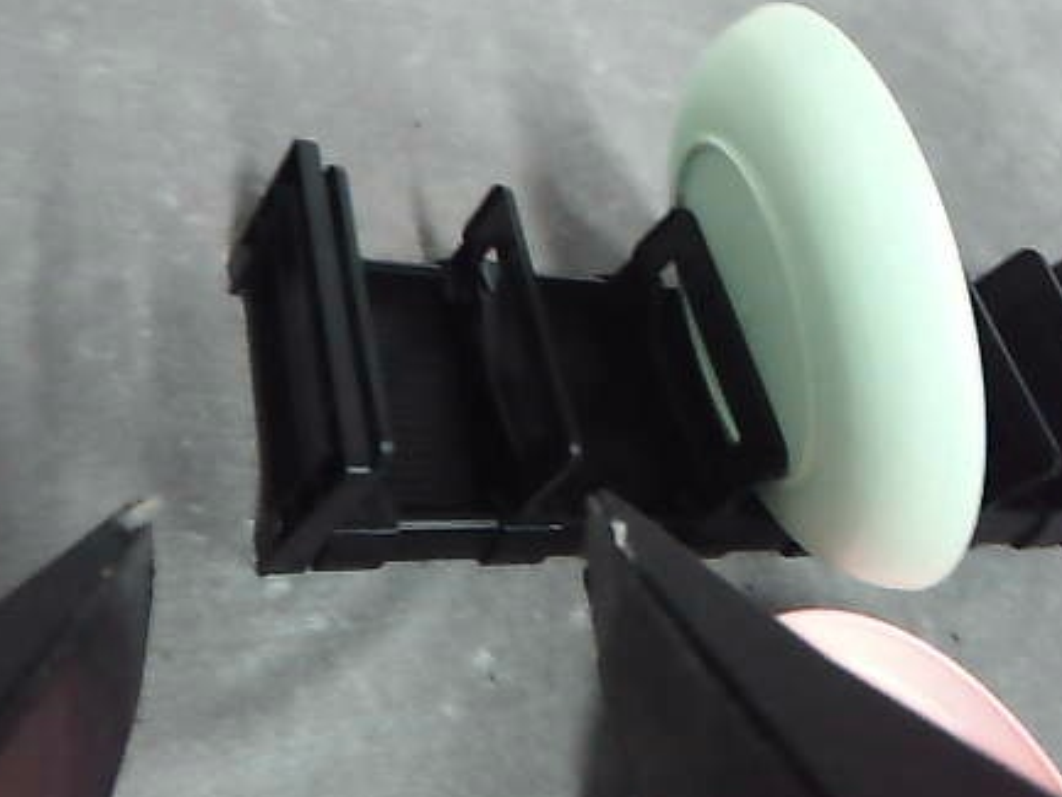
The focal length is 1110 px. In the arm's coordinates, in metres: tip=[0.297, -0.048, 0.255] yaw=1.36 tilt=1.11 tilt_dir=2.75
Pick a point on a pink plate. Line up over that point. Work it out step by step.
Pink plate: pixel (908, 668)
Spot straight below the gripper: below the image
Offset right in the image ≈ 0.284 m
Offset up in the image ≈ 0.099 m
Image right, in the arm's axes = (cos(yaw), sin(yaw)) = (cos(1.36), sin(1.36)) = (0.209, 0.978)
Image up, in the arm's axes = (-sin(yaw), cos(yaw)) = (-0.978, 0.209)
Move = offset right × image right + offset up × image up = 0.284 × (0.209, 0.978) + 0.099 × (-0.978, 0.209) = (-0.037, 0.298) m
Goal = tip + move = (0.297, -0.048) + (-0.037, 0.298) = (0.260, 0.250) m
Distance to move = √((-0.037)² + 0.298²) = 0.300 m
Lined up before the move (within 0.02 m)? 0.300 ≥ 0.02, so no
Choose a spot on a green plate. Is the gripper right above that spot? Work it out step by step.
Green plate: pixel (832, 290)
Spot straight below the gripper: below the image
Offset right in the image ≈ 0.160 m
Offset up in the image ≈ 0.136 m
Image right, in the arm's axes = (cos(yaw), sin(yaw)) = (cos(1.36), sin(1.36)) = (0.209, 0.978)
Image up, in the arm's axes = (-sin(yaw), cos(yaw)) = (-0.978, 0.209)
Move = offset right × image right + offset up × image up = 0.160 × (0.209, 0.978) + 0.136 × (-0.978, 0.209) = (-0.100, 0.185) m
Goal = tip + move = (0.297, -0.048) + (-0.100, 0.185) = (0.197, 0.137) m
Distance to move = √((-0.100)² + 0.185²) = 0.210 m
Lined up (within 0.02 m)? 0.210 ≥ 0.02, so no
